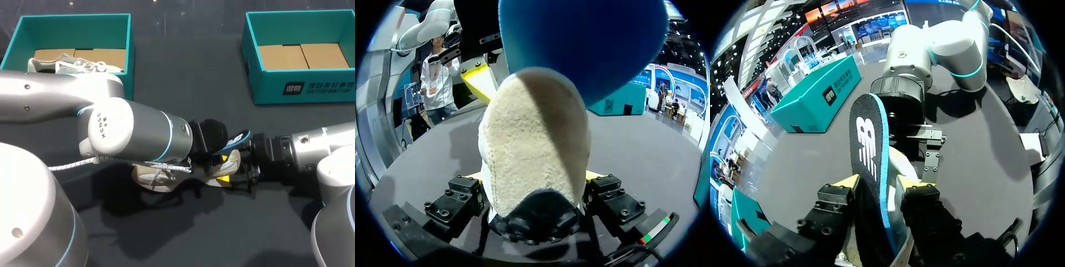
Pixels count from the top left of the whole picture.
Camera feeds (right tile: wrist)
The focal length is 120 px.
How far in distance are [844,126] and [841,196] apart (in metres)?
0.294

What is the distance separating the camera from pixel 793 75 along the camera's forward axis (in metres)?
3.457

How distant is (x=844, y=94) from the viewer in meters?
0.434

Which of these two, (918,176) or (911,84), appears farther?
(918,176)

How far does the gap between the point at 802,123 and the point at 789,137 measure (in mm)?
173

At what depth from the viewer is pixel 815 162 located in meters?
0.280

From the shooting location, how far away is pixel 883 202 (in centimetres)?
7.8

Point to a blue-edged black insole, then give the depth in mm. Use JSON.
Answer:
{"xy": [871, 167], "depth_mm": 95}

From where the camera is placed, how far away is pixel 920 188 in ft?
0.266

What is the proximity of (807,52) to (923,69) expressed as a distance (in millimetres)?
6736

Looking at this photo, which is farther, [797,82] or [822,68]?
[797,82]

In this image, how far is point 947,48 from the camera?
142 mm

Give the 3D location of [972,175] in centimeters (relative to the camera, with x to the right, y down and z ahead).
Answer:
(17.2, 8.1, 16.5)

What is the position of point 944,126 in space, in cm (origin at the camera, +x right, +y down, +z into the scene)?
(14.7, -1.6, 25.5)

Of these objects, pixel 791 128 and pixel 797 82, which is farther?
pixel 797 82

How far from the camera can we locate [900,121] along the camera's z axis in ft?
0.502

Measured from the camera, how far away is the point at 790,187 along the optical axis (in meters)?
0.239

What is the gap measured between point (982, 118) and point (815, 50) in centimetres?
668.8
